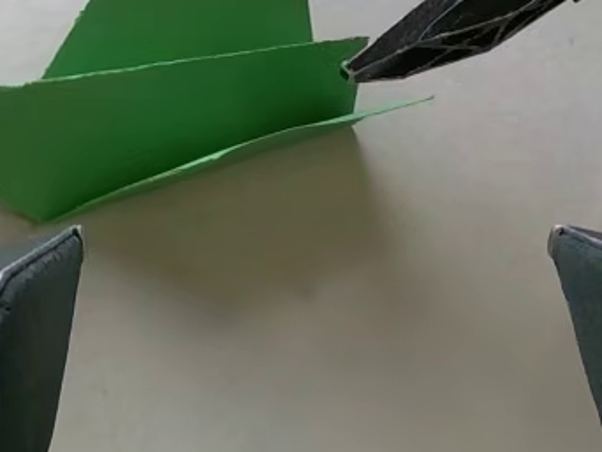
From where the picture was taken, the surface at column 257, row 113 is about 0.201 m away.
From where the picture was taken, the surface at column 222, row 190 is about 0.200 m away.
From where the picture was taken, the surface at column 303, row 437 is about 0.164 m away.
